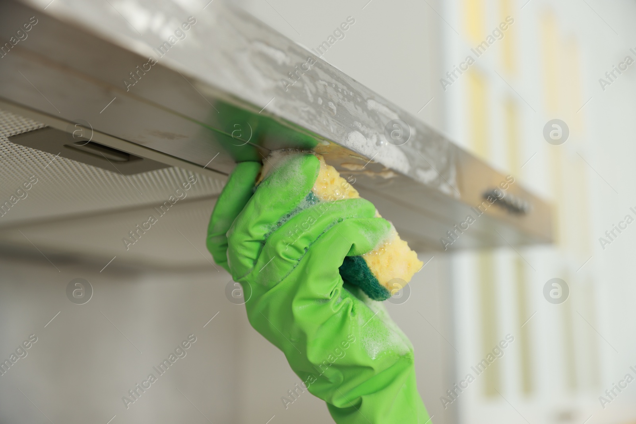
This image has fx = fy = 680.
The yellow sponge sits 14.6 inches from the camera.
